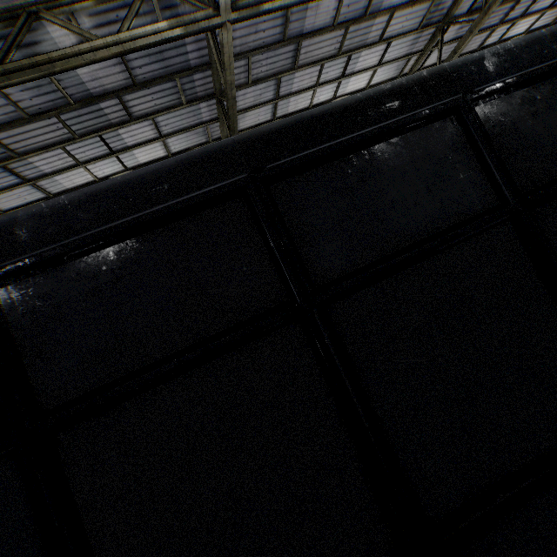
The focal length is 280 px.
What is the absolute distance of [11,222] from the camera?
1886 millimetres

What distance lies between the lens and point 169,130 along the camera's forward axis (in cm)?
824

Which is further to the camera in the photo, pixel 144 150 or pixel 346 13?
pixel 144 150

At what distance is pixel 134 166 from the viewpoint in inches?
356

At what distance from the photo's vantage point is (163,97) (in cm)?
707

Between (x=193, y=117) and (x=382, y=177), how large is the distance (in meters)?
7.80

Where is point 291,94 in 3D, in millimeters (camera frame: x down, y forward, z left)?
(-5923, 8961, -434)

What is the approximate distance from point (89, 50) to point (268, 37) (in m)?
4.28

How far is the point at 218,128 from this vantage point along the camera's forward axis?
9062mm

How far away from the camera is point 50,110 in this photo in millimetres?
6141

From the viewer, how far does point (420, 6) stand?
7.89 m

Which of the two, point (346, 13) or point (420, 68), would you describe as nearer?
point (346, 13)

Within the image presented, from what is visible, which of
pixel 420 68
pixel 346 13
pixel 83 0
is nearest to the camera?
pixel 83 0

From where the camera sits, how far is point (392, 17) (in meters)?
7.75

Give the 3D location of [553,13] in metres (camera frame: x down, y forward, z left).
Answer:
(-10.59, 11.12, -10.97)

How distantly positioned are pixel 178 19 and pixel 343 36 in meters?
5.20

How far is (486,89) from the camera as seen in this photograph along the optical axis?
2453 millimetres

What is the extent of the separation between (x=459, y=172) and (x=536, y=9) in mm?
14576

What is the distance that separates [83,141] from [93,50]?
3615mm

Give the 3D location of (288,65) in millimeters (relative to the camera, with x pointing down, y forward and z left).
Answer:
(-6005, 7859, -282)

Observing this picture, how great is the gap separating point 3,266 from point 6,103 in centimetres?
633

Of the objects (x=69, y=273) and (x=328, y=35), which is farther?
(x=328, y=35)

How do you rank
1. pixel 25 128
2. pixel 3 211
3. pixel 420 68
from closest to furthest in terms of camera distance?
pixel 25 128
pixel 3 211
pixel 420 68
